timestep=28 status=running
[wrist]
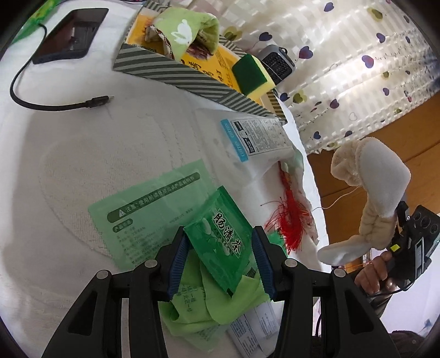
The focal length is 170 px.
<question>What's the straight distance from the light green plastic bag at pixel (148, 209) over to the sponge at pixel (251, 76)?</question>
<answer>28.8 cm</answer>
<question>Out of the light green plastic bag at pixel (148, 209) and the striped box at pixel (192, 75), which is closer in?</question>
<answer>the light green plastic bag</answer>
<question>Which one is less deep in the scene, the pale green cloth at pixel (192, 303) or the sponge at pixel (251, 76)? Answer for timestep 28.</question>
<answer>the pale green cloth</answer>
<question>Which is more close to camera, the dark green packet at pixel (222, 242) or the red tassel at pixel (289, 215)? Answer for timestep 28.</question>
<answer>the dark green packet</answer>
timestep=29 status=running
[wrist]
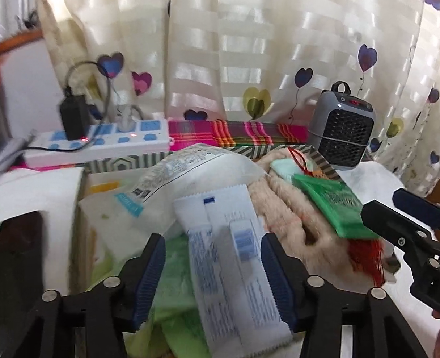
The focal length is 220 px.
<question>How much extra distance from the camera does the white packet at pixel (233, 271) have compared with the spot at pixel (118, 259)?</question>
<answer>2.1 cm</answer>
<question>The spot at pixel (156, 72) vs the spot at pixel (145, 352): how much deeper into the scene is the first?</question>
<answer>23.1 cm</answer>
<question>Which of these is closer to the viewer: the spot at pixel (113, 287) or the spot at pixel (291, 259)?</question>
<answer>the spot at pixel (113, 287)</answer>
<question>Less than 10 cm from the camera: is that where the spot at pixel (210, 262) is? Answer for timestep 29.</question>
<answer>no</answer>
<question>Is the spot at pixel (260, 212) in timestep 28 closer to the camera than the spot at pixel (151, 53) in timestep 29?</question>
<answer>yes</answer>
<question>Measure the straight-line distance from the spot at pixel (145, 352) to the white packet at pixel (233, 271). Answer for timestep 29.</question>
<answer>9.2 cm</answer>
